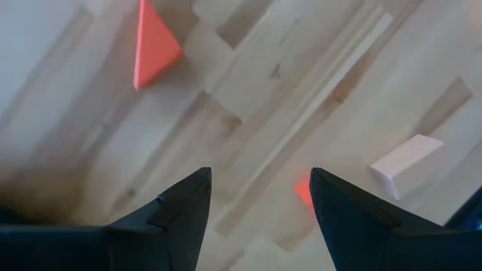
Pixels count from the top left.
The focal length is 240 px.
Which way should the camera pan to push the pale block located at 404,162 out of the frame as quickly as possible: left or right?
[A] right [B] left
B

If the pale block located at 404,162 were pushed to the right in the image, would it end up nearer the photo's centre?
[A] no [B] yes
A

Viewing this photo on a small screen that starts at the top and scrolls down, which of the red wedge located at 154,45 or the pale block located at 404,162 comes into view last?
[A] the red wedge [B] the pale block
B

